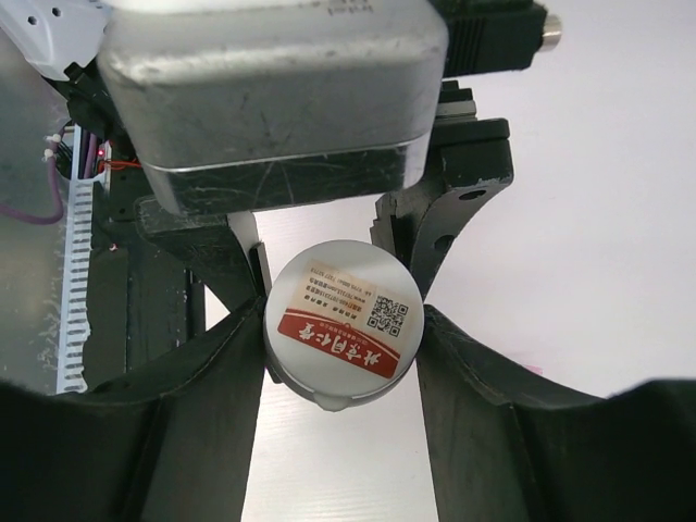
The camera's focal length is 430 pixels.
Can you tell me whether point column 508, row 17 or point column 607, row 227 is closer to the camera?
Point column 508, row 17.
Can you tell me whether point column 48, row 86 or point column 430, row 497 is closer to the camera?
Point column 430, row 497.
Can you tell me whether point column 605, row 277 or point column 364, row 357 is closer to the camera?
Point column 364, row 357.
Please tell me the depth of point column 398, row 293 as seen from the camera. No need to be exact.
About 0.11m.
